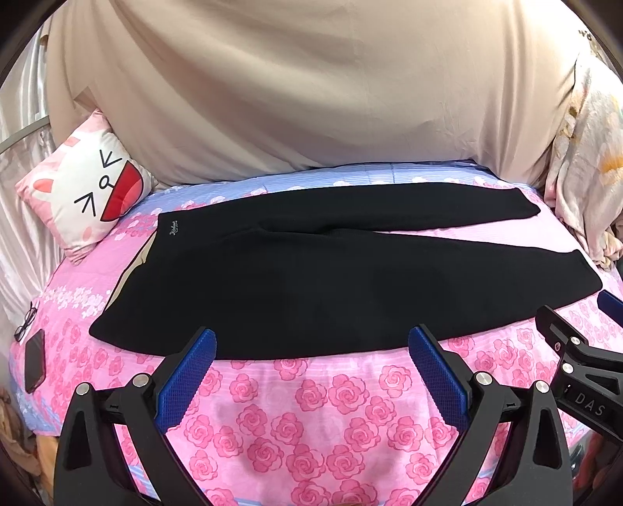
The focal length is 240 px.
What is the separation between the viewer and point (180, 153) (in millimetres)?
532

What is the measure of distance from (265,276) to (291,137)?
0.357 metres

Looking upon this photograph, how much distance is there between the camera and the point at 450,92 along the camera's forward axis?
1.184ft

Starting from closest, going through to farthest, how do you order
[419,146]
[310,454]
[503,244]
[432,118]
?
[310,454] < [503,244] < [432,118] < [419,146]

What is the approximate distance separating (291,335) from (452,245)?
0.269m

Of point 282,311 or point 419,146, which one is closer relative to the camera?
point 282,311

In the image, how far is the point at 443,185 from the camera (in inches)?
17.74

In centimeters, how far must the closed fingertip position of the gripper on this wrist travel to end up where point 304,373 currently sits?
12.4

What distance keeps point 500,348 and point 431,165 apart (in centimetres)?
54.0

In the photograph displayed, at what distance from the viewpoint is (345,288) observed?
0.292 m

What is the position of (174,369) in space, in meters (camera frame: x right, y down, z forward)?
(-0.052, 0.041, 0.074)

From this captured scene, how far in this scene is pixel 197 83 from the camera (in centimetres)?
37.1

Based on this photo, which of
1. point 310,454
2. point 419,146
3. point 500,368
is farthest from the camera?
point 419,146

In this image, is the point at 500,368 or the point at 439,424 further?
the point at 500,368

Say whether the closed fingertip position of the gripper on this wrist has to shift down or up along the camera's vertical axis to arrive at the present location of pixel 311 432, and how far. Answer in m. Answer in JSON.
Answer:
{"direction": "down", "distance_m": 0.120}

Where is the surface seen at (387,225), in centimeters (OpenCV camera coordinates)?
(12.0, -5.7, 37.0)

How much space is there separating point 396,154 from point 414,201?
0.205m

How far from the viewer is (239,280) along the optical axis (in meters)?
0.313

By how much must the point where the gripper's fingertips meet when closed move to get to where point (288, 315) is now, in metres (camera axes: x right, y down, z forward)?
(-0.028, 0.027, 0.141)

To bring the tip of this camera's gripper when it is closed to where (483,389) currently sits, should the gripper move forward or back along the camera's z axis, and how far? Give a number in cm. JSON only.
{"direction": "back", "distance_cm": 7.3}

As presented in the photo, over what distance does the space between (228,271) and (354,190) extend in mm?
262

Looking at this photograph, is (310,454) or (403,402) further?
(403,402)

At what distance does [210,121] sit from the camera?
466mm

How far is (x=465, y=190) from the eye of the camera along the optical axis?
17.31 inches

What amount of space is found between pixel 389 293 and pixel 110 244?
653 mm

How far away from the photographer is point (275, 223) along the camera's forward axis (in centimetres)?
37.9

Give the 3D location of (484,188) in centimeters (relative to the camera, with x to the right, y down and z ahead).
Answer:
(41.5, -17.5, 45.3)
